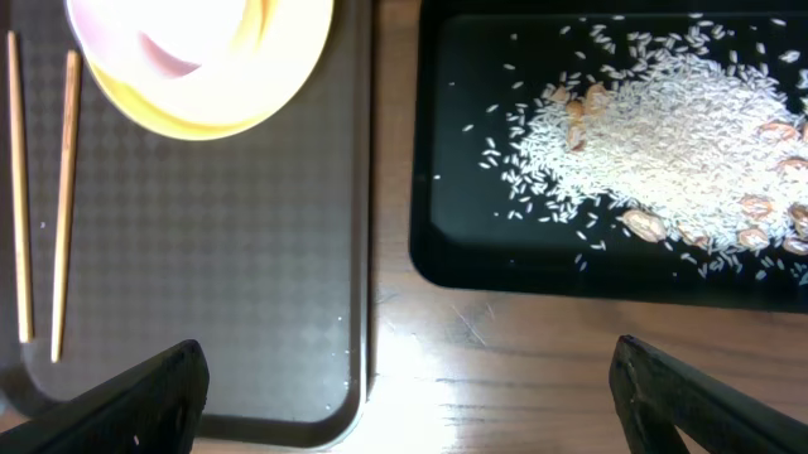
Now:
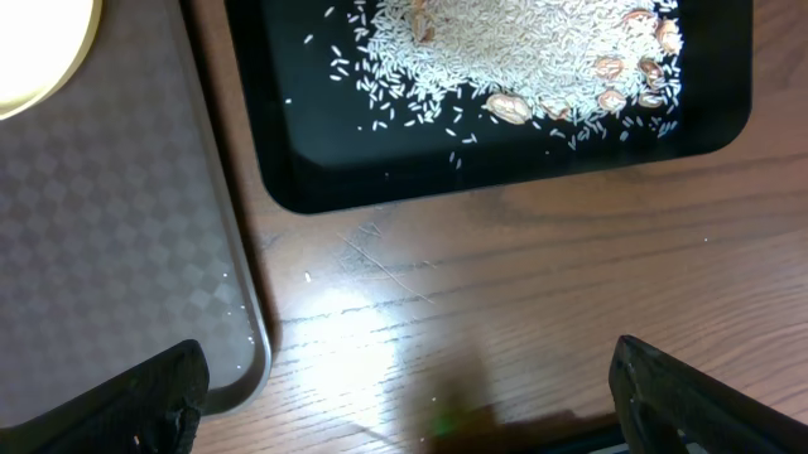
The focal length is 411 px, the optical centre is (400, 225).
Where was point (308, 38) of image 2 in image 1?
[468, 127]
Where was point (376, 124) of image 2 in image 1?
[513, 213]
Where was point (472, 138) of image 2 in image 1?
[601, 245]
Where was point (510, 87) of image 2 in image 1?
[649, 206]
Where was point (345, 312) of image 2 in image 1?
[439, 380]
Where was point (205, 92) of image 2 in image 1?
[366, 155]
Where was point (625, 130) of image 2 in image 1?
[763, 269]
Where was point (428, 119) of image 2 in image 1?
[563, 219]
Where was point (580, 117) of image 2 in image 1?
[715, 248]
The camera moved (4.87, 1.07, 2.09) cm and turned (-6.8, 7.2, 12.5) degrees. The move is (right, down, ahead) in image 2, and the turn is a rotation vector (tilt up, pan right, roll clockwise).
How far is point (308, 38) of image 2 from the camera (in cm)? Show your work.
Match in image 1: (468, 127)
Lens distortion: small
Without the rotation = (468, 127) rotated by (6.8, -7.2, -12.5) degrees = (389, 68)
Parallax in x = 389 - 308 = 81 px
Pixels from centre = 389 - 400 = -11 px
Depth = (focal length · move right - pixels from centre · move ahead) / parallax = (411 · 4.87 - (-11) · 2.09) / 81 = (2001.57 - (-22.99)) / 81 = 2024.56 / 81 = 25.0 cm
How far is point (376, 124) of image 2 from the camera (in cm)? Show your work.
Match in image 1: (513, 213)
Lens distortion: small
Without the rotation = (513, 213) rotated by (6.8, -7.2, -12.5) degrees = (450, 147)
Parallax in x = 450 - 376 = 74 px
Pixels from centre = 450 - 400 = 50 px
Depth = (focal length · move right - pixels from centre · move ahead) / parallax = (411 · 4.87 - 50 · 2.09) / 74 = (2001.57 - 104.5) / 74 = 1897.07 / 74 = 25.6 cm
